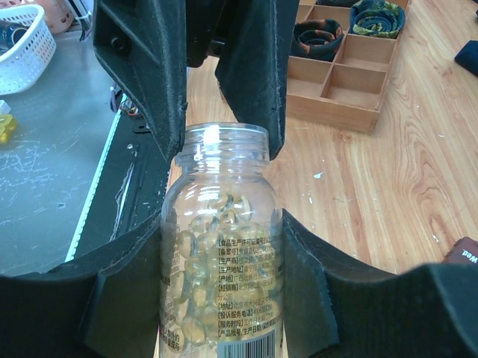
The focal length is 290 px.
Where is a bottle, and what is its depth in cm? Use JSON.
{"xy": [221, 303], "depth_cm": 9.5}
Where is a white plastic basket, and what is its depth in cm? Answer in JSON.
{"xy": [25, 61], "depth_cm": 59.9}
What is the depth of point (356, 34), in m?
0.501
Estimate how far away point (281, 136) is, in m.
0.127
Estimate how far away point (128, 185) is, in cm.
45.3
